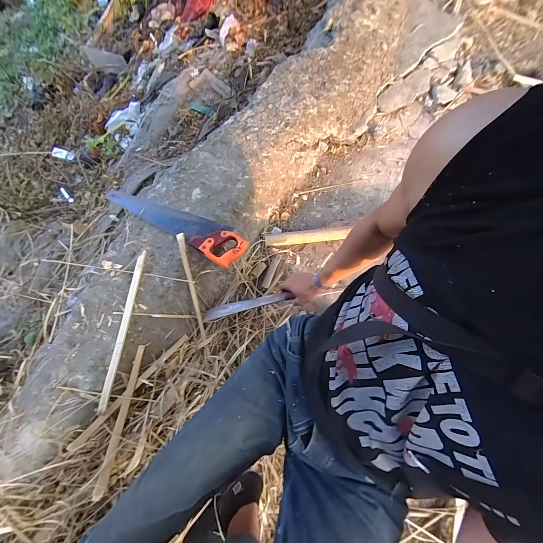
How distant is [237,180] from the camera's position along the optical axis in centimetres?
92.2

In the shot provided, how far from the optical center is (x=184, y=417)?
2.495 feet

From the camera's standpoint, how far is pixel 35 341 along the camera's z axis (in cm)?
96.6

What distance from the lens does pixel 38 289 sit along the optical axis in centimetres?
105.0

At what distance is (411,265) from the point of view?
0.797 ft

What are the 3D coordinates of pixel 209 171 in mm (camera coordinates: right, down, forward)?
(-222, -358, 931)

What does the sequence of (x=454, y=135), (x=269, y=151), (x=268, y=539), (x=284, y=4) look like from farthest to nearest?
1. (x=284, y=4)
2. (x=269, y=151)
3. (x=268, y=539)
4. (x=454, y=135)

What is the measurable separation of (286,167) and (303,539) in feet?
3.282

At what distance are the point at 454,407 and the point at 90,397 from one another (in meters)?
0.837

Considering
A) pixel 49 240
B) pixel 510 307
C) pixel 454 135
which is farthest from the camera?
pixel 49 240

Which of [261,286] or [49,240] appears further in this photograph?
[49,240]

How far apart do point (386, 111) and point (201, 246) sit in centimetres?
95.1

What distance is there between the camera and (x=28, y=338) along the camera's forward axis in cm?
96.7

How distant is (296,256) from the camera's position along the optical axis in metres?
0.943

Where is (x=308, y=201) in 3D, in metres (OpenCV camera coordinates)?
(0.142, -0.272, 1.011)

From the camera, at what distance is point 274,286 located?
918mm

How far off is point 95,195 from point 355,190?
1.143 metres

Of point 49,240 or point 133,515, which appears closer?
point 133,515

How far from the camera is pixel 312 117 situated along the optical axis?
1.007 meters

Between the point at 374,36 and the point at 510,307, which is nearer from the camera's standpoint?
the point at 510,307

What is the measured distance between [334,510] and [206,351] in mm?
531

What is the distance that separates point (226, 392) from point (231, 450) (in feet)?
0.311

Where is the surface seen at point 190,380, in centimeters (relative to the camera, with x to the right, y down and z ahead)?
(-24.7, 33.2, 79.2)
